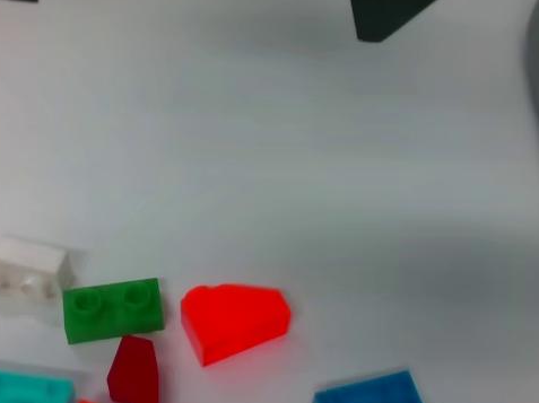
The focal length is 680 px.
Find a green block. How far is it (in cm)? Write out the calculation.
Location: (107, 312)
Edges: (65, 317), (161, 302)
Size in the image = sqrt((161 - 65)^2 + (317 - 302)^2) = 97 px
Real size ≈ 3.0 cm
Depth = focal length * real size / size in the image = 680 * 3.0 / 97 = 21.0 cm
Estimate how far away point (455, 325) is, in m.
0.236
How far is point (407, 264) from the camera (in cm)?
24.8
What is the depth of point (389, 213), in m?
0.261
